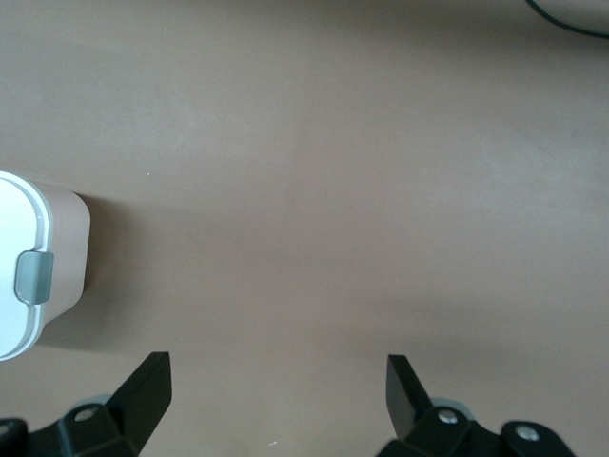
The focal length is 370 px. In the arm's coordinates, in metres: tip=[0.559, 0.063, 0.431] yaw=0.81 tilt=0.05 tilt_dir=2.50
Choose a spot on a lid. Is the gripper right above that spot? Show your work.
Lid: pixel (26, 218)
Spot straight below the gripper: (299, 247)
Gap right in the picture ≈ -0.323 m
Gap up in the picture ≈ 0.057 m
Picture right, in the arm's axes = (cos(yaw), sin(yaw)) = (cos(0.81), sin(0.81)) = (0.689, 0.724)
Picture up, in the arm's axes = (-sin(yaw), cos(yaw)) = (-0.724, 0.689)
Move = gap right × picture right + gap up × picture up = -0.323 × (0.689, 0.724) + 0.057 × (-0.724, 0.689) = (-0.264, -0.195) m
Goal = tip + move = (0.559, 0.063) + (-0.264, -0.195) = (0.295, -0.132) m
Distance to move = √((-0.264)² + (-0.195)²) = 0.328 m
Lined up (within 0.02 m)? 0.328 ≥ 0.02, so no
